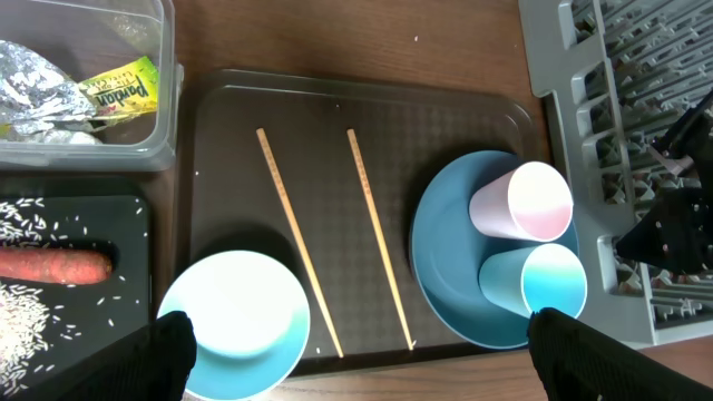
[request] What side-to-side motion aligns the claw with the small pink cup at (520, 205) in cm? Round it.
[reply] 16 cm right
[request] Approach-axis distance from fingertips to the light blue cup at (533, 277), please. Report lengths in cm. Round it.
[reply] 23 cm
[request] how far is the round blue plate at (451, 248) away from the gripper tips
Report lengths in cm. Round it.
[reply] 32 cm
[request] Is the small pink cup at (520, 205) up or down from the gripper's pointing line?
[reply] Down
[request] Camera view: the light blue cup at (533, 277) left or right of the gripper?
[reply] Right
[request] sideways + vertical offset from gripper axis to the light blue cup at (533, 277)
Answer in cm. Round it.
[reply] 18 cm right, then 16 cm down
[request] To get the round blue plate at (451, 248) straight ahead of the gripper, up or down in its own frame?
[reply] Down
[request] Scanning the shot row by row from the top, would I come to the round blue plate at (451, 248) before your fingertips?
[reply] Yep
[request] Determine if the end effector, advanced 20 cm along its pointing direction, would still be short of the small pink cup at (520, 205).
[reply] Yep
